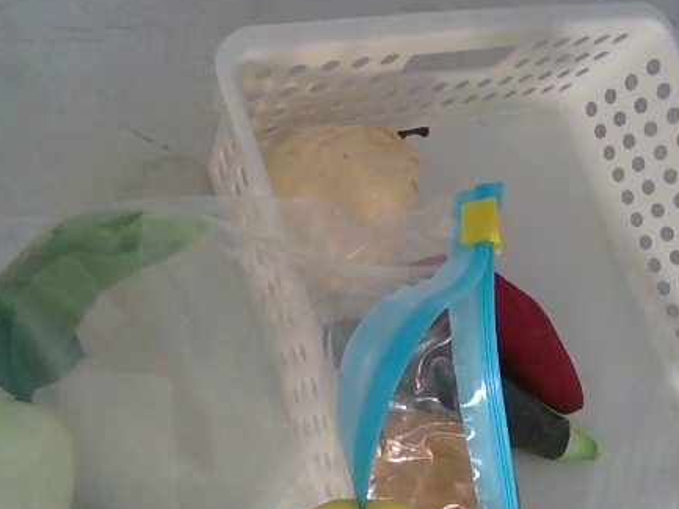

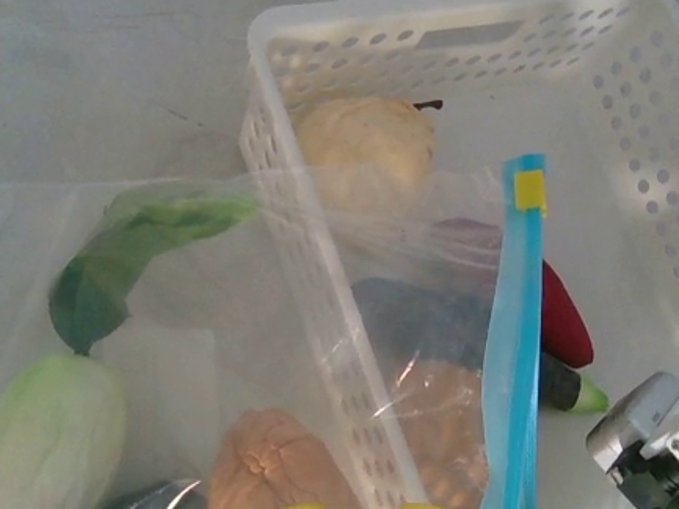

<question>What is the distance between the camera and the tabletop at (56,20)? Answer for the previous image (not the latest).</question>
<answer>about 11.7 inches</answer>
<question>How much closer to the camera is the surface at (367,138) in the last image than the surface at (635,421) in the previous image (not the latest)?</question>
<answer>2.9 inches</answer>
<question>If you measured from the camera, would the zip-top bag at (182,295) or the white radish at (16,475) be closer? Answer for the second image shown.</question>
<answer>the white radish</answer>
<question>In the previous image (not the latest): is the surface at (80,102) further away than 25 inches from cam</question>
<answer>no</answer>
